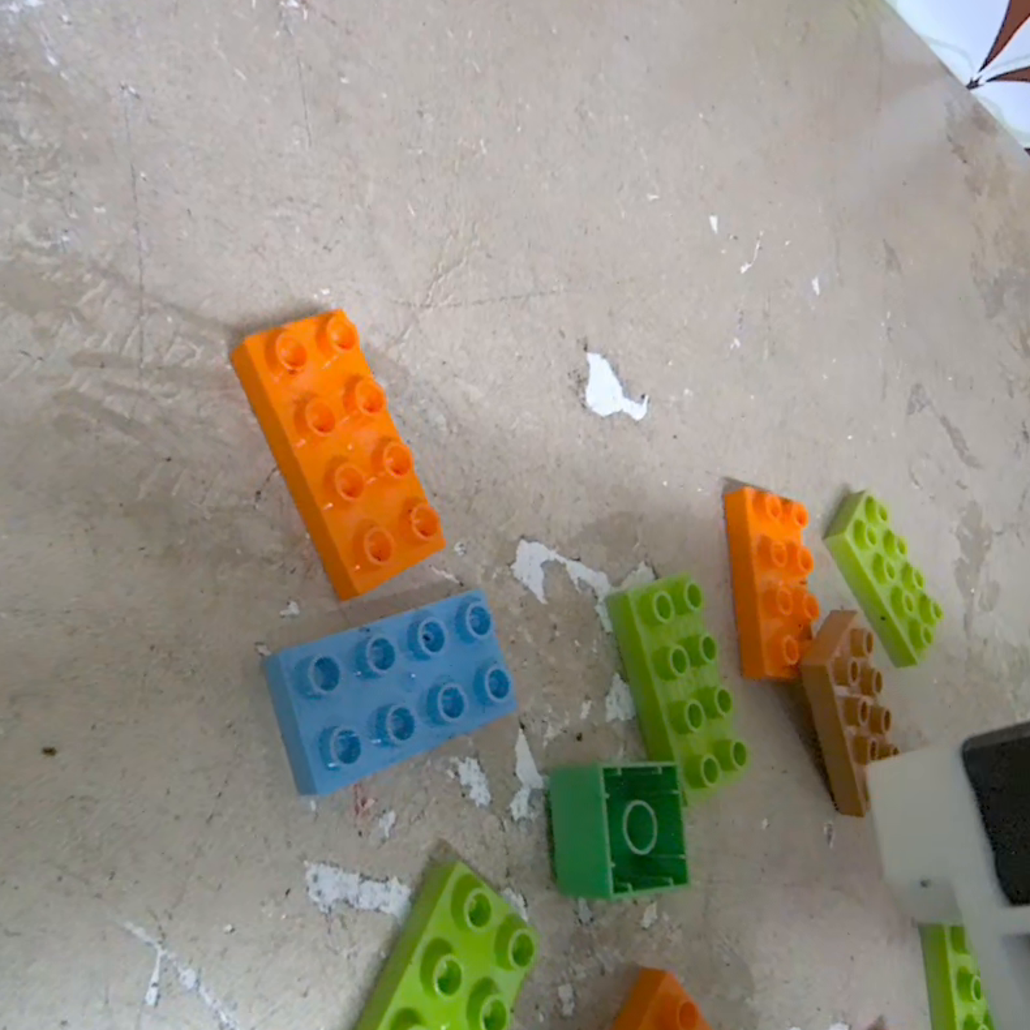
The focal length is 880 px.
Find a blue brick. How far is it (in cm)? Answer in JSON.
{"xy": [389, 694], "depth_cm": 20.9}
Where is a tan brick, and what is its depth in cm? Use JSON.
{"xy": [849, 706], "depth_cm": 30.1}
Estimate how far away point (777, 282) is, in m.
0.371
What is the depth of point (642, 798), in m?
0.246
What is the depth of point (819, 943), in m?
0.301
